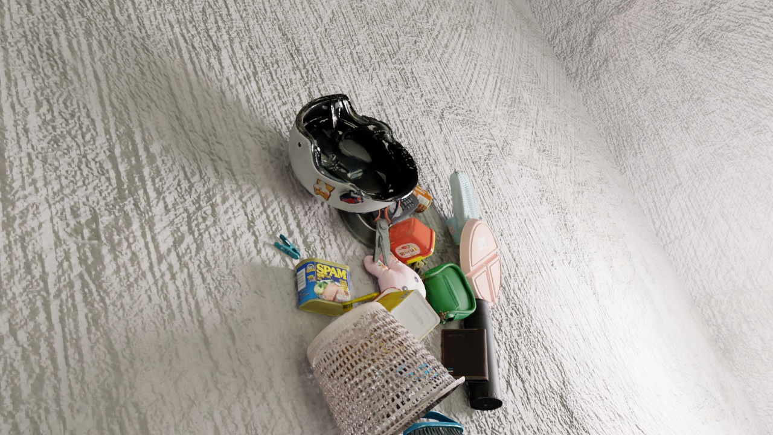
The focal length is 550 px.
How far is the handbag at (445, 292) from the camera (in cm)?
123.8
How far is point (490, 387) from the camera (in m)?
1.20
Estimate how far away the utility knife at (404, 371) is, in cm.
107.3
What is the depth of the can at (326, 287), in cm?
100.9
